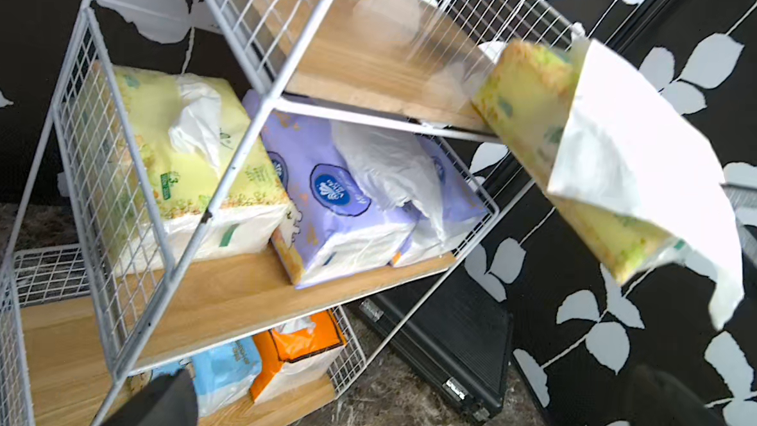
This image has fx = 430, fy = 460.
In the direction the gripper is pointing, how far off is the pale yellow tissue pack located at (523, 100)?
=> 15.9 cm
So if I just push forward from here, do I pass within 3 cm of the pale yellow tissue pack located at (523, 100)? (yes/no)
=> no
